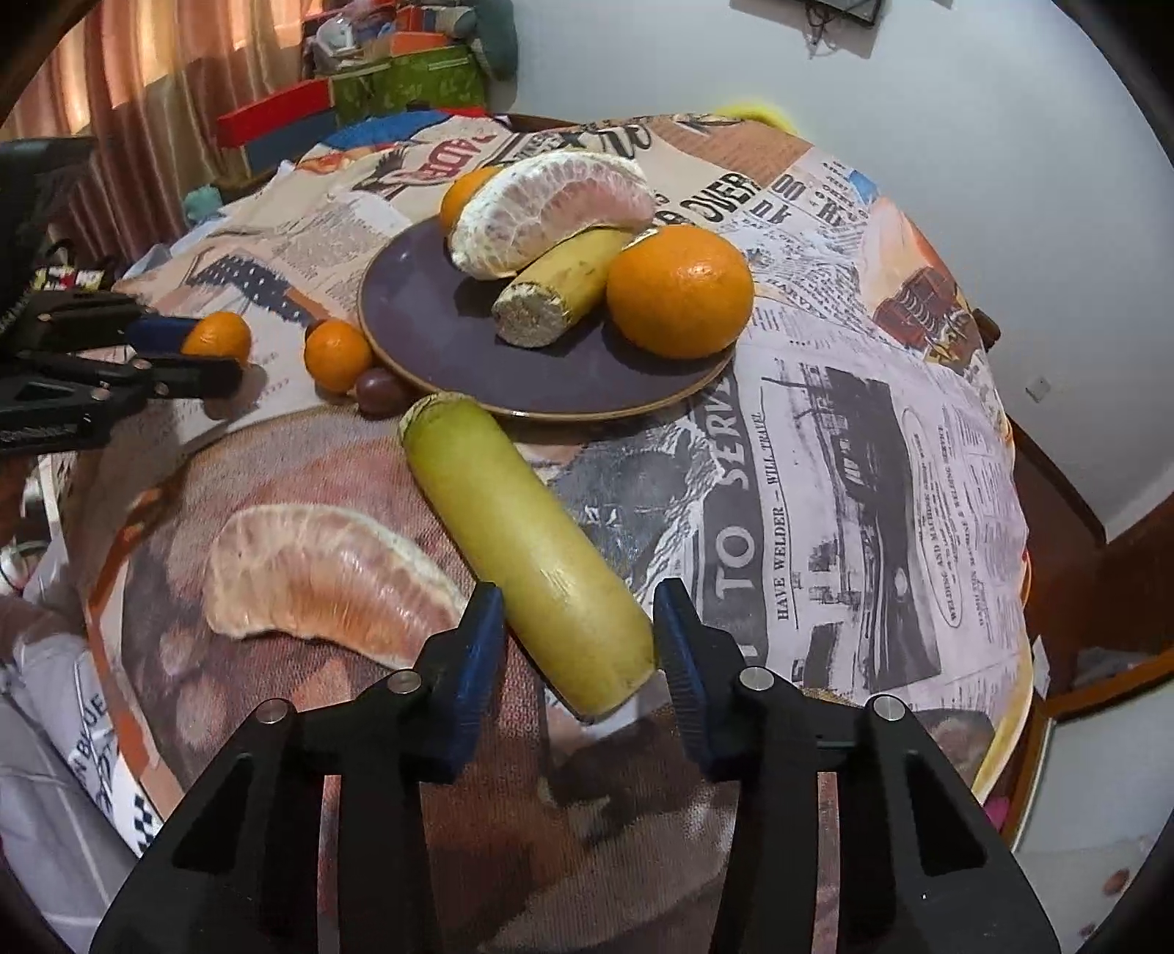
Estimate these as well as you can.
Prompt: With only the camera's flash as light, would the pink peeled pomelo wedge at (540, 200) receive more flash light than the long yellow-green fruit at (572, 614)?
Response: No

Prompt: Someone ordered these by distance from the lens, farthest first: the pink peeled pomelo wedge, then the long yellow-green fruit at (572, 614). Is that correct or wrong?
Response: Correct

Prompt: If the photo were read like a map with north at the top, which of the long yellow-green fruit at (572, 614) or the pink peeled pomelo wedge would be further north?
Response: The pink peeled pomelo wedge

